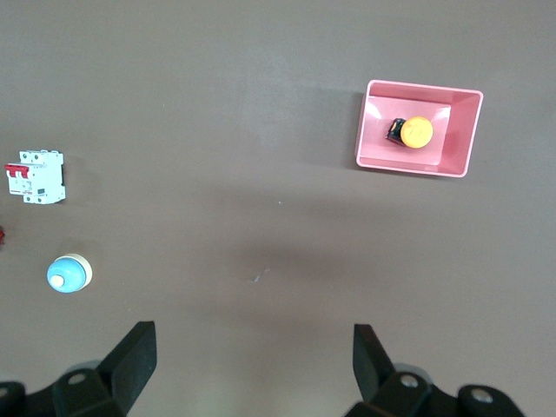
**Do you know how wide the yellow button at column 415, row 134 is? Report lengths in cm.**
3.9 centimeters

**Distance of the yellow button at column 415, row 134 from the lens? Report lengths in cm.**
41.6 centimeters

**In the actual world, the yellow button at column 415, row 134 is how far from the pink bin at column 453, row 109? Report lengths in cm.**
11.2 centimeters

